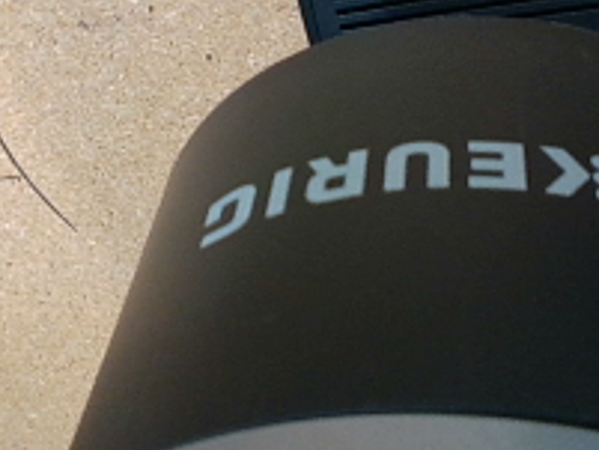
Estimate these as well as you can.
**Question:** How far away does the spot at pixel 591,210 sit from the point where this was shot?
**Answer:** ~0.110 metres

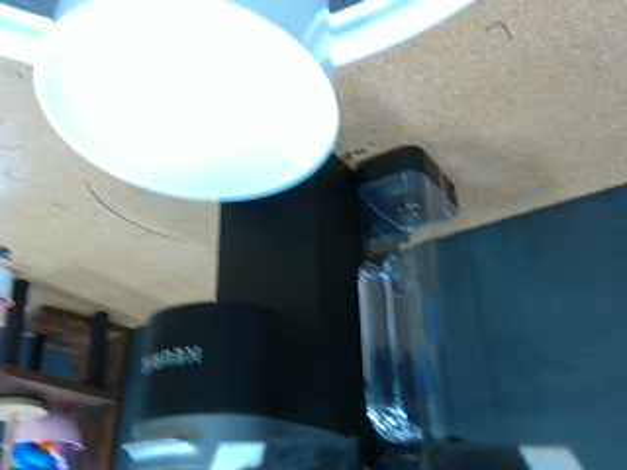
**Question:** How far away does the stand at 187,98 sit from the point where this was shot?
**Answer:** ~0.156 metres

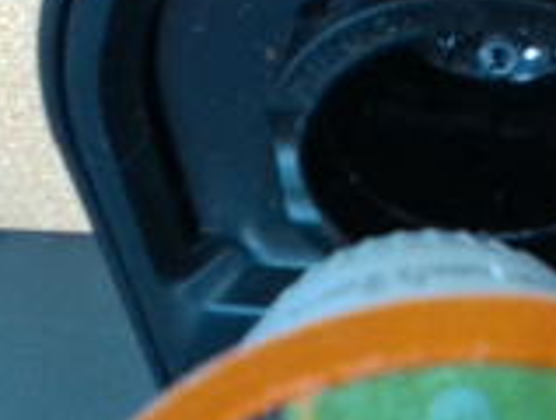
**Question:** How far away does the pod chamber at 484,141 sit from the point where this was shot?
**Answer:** ~0.181 metres

